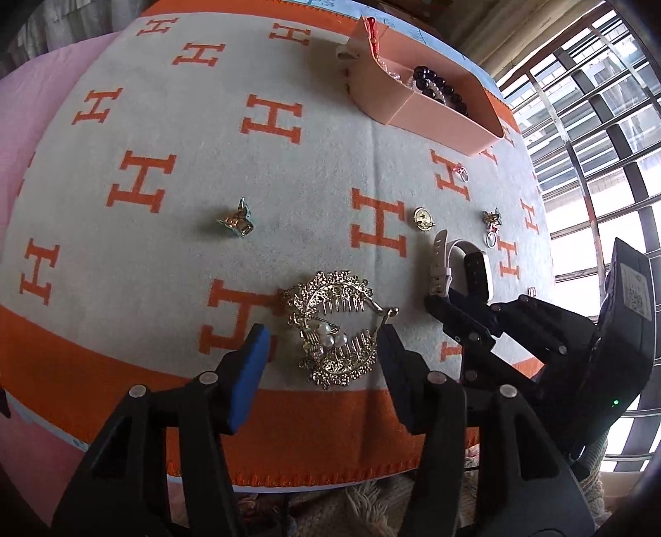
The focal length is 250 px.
What distance separates the surface at column 304, row 463 from the camera?
13.0cm

Using depth, how far is the surface at column 480, row 310 from the surface at column 266, row 122?
20.6cm

Can you tell how far the surface at column 269, row 210 is from the camera?
15.7cm

How far does the surface at column 480, row 310 lie from the point of view of this shot?
15.0cm

Which object, the surface at column 204, row 369 or the surface at column 266, row 122, has more distance to the camera?
The surface at column 266, row 122

distance camera the surface at column 142, row 160
13.5cm

How far off is the surface at column 403, row 295 from whoever took this picture?
17.5cm

What's the spatial distance between the surface at column 269, row 210 and the surface at column 403, row 295?
10.9cm

